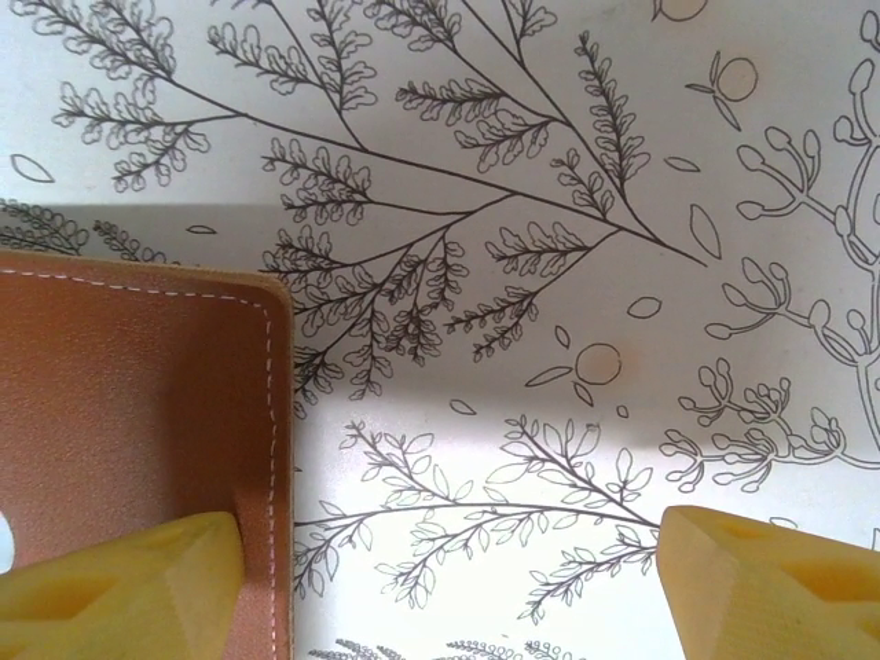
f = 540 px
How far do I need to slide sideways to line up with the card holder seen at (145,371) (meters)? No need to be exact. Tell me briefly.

Estimate: 0.05 m to the left.

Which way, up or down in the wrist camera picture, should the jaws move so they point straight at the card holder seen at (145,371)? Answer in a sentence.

Camera frame says up.

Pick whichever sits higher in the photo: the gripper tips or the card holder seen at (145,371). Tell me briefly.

The card holder seen at (145,371) is higher in the photo.

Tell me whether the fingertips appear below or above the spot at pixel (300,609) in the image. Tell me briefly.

In the image, the fingertips are above the spot at pixel (300,609).

